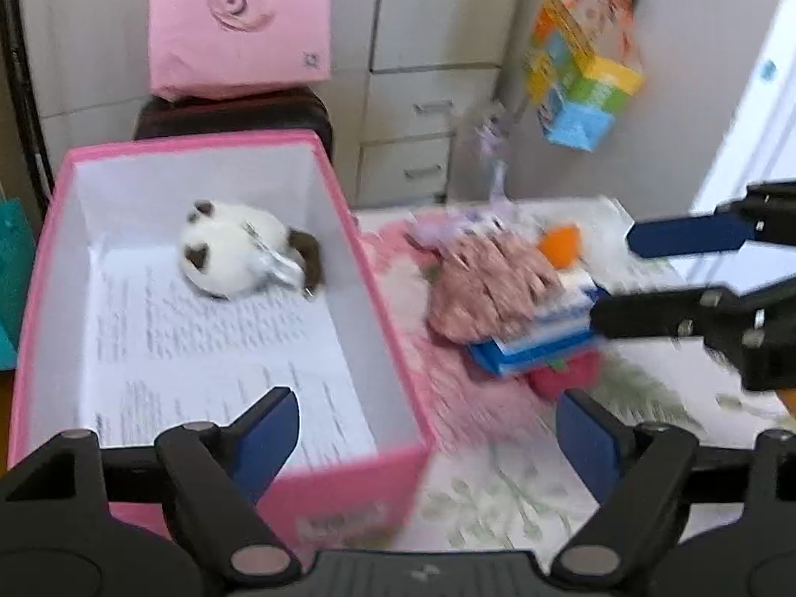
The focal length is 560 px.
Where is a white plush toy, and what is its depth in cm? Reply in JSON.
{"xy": [236, 248], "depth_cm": 39.7}
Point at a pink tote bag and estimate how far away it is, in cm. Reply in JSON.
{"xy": [236, 17], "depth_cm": 84.6}
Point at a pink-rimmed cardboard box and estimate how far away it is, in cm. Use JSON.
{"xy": [123, 197], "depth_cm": 40.9}
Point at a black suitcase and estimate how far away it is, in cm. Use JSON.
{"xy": [283, 109], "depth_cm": 94.4}
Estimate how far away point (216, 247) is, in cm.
39.3
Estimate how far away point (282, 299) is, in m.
0.44
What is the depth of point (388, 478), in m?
0.25
